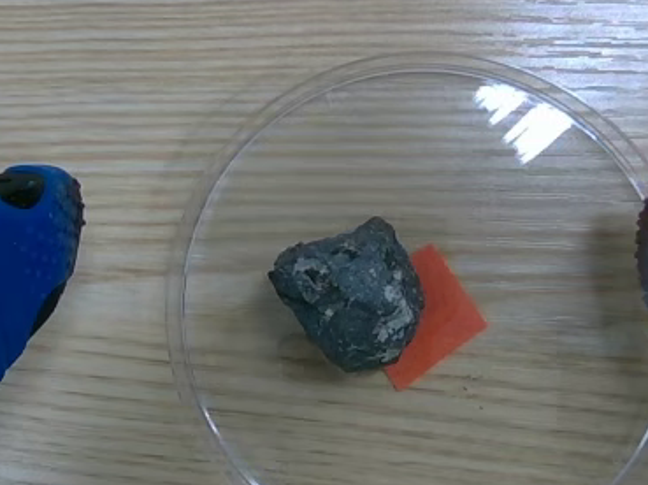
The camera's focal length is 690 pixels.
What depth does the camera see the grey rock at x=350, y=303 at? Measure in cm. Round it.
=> 12 cm
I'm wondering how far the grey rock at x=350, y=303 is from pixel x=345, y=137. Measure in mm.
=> 33 mm
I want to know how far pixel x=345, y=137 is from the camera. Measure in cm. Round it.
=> 13 cm
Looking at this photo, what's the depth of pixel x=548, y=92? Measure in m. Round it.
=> 0.13 m
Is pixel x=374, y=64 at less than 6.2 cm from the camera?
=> no
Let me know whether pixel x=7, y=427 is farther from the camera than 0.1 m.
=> yes
